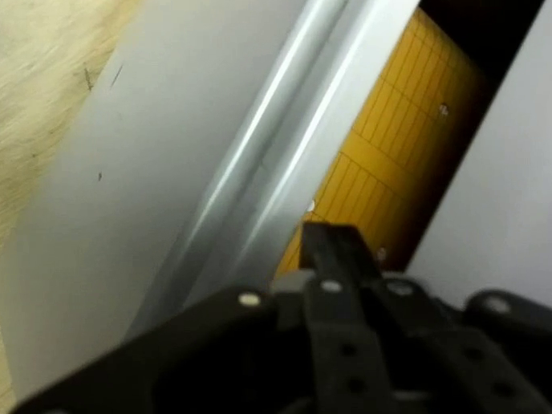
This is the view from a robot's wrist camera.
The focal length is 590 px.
- Tell me the distance from the viewpoint to point 69,91.
(A) 45.5 cm
(B) 24.0 cm
- (A)
- Tell me the distance from the viewpoint to point 50,6.
(A) 20.8 cm
(B) 43.9 cm
- (B)
- Tell me the distance from the viewpoint to point 460,156.
(A) 4.8 cm
(B) 10.3 cm
(C) 46.6 cm
(D) 21.9 cm
- (C)
- Tell me the distance from the viewpoint to point 140,347.
(A) 42.8 cm
(B) 20.9 cm
(C) 5.0 cm
(D) 10.2 cm
- (D)
